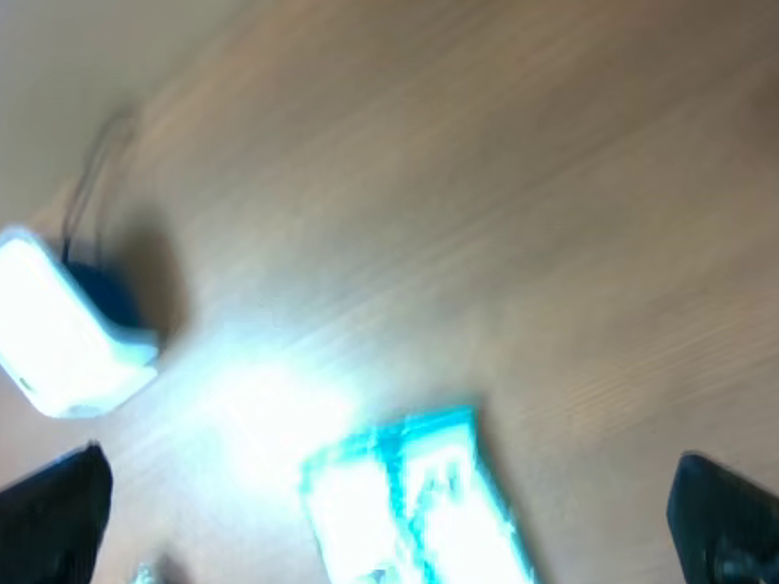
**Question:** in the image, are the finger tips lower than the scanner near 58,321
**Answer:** yes

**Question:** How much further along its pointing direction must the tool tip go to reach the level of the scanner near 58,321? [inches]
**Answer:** 11.8 in

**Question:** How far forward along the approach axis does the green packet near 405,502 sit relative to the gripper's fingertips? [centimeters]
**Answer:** 21.8 cm

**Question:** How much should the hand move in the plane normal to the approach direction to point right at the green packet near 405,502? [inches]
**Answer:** right by 0.3 in; down by 9.3 in

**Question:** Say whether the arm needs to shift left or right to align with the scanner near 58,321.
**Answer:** left

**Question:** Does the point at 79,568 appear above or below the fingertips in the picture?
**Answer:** below

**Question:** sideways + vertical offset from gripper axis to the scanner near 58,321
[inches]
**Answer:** left by 9.8 in; down by 5.6 in

